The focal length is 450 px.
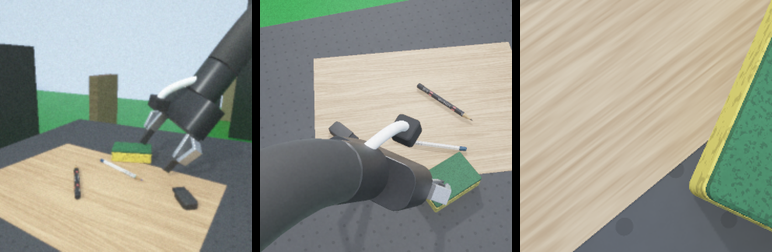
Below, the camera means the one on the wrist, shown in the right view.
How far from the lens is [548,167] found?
0.12 metres

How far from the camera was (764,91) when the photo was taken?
0.334 feet

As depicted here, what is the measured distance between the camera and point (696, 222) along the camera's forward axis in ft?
0.41

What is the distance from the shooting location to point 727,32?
0.429ft
